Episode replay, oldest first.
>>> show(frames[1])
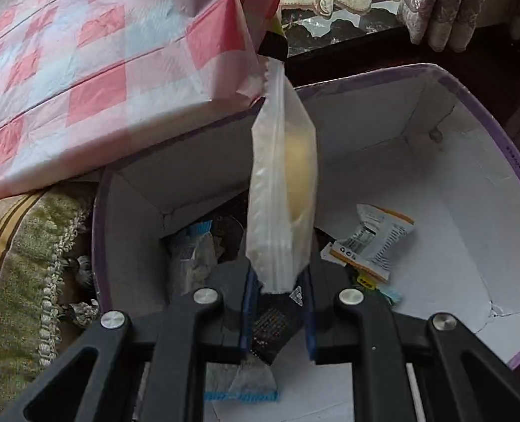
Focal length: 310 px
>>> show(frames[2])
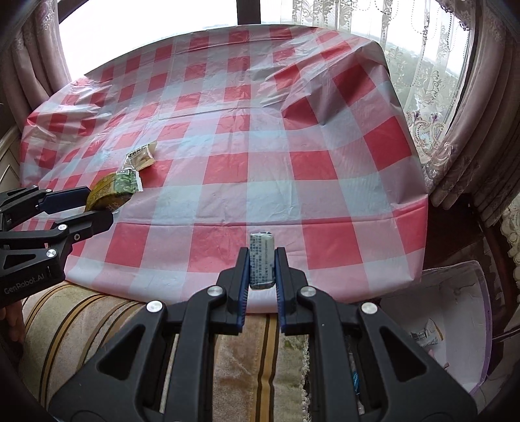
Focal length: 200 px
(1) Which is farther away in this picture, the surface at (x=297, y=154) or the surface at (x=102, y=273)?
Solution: surface at (x=297, y=154)
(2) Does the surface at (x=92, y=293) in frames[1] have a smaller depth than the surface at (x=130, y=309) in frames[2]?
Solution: No
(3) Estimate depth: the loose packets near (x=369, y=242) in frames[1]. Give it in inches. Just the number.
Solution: 10.4
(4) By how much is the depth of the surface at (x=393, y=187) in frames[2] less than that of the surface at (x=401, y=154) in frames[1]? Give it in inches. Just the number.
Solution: 4.2
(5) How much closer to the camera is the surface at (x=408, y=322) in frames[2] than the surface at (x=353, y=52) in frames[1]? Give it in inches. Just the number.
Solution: 28.7
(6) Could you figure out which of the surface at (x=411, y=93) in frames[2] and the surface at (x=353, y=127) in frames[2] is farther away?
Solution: surface at (x=411, y=93) in frames[2]
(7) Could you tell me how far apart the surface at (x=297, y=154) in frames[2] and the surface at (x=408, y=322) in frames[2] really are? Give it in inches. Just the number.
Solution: 13.6
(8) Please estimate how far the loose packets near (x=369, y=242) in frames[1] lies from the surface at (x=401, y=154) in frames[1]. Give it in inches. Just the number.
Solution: 4.7
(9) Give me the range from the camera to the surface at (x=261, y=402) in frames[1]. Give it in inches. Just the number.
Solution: 9.5
